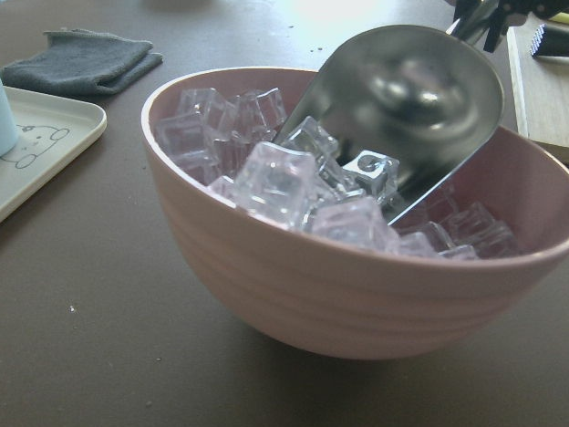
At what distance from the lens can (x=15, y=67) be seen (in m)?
0.447

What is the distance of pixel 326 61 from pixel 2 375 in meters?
0.245

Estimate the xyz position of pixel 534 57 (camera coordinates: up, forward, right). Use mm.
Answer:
(171, 463, 274)

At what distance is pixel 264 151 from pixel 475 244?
12.0cm

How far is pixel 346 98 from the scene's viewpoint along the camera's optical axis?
0.239m

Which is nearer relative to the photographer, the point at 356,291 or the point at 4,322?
the point at 356,291

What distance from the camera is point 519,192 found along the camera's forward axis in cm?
21.7

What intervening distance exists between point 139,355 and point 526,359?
0.687ft

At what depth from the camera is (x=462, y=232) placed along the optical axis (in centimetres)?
22.7

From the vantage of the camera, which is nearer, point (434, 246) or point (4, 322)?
point (434, 246)

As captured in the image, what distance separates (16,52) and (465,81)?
1.702 ft

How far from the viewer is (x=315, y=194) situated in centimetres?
18.0

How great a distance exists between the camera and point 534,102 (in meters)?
0.393

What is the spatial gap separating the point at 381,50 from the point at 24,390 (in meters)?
0.264

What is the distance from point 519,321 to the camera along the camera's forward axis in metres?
0.245

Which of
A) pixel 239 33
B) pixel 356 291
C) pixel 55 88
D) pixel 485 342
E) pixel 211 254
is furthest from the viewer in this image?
pixel 239 33

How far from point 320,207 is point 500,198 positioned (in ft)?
0.359

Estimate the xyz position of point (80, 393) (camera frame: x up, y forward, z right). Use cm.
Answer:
(-9.1, 21.5, -10.3)

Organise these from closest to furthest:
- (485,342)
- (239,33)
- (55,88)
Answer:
(485,342), (55,88), (239,33)

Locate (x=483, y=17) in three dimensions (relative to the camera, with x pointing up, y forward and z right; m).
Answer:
(0.119, 0.256, 0.121)

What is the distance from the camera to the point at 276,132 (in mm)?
248

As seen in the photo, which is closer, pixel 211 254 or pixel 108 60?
pixel 211 254

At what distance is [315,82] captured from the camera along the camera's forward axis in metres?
0.241
